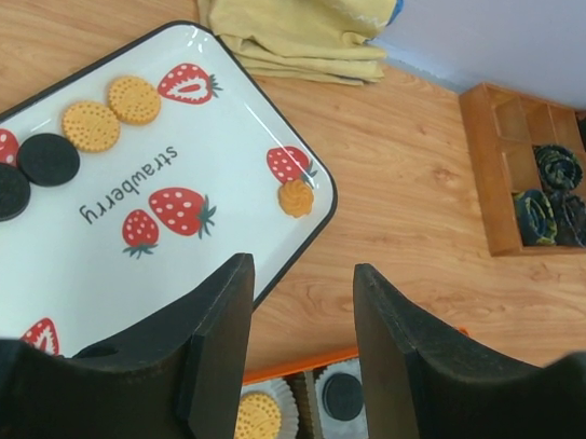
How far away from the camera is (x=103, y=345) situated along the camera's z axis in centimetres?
7.5

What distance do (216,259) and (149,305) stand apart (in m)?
0.076

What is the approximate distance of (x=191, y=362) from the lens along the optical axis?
0.236ft

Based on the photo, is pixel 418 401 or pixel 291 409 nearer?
pixel 418 401

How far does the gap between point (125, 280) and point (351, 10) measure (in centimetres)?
39.3

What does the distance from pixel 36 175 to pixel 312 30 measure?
0.350m

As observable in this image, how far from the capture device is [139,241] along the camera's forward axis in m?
0.418

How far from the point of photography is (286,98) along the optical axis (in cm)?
54.8

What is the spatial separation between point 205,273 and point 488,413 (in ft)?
1.347

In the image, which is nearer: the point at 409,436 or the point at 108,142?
the point at 409,436

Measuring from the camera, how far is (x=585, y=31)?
0.633m

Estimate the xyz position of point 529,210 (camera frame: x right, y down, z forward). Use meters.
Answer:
(0.336, -0.012, 0.652)

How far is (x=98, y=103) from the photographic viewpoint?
1.377 feet

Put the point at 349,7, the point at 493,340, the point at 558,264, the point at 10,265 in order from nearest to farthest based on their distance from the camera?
the point at 10,265, the point at 349,7, the point at 493,340, the point at 558,264

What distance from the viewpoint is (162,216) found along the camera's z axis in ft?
1.426

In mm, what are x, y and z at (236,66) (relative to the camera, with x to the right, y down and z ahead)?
(-61, -166, 503)

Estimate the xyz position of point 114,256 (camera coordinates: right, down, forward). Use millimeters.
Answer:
(-153, 31, 404)

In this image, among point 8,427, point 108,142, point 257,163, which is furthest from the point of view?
point 257,163

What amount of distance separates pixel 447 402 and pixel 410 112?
0.651 metres

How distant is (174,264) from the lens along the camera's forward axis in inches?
16.88

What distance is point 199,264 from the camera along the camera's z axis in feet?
1.447

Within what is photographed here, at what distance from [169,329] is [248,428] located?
0.368 metres

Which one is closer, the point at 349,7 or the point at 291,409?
the point at 291,409
